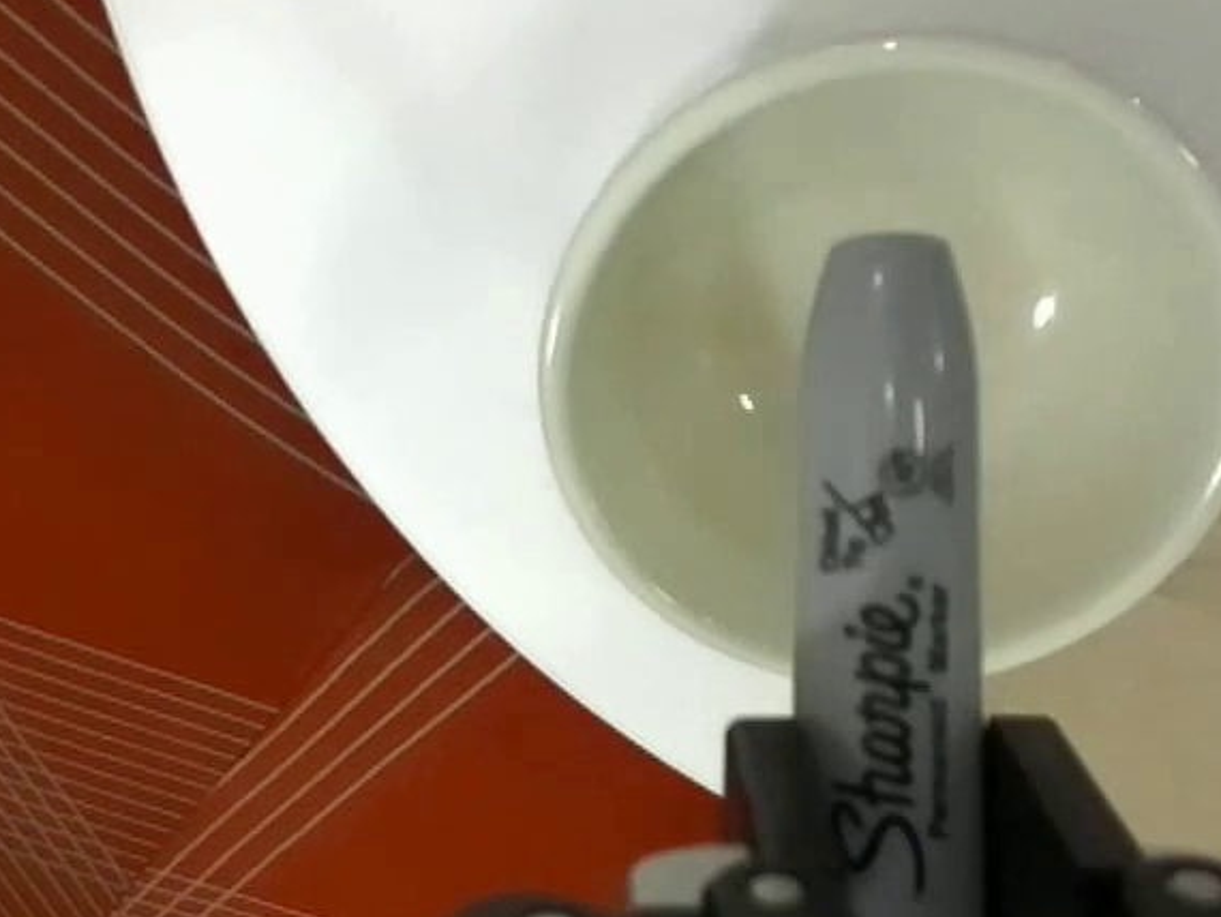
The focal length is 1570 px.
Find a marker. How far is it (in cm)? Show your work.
Position in the image: (892, 453)
Edge pixels: (793, 689), (981, 681)
Size in pixels = √((981 − 793)² + (689 − 681)²) = 188 px
Real size ≈ 2.0 cm
Distance from the camera = focal length × real size / size in pixels = 1570 × 2.0 / 188 = 16.7 cm
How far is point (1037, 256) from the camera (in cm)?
31.7
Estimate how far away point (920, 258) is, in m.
0.172
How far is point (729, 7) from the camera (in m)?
0.305
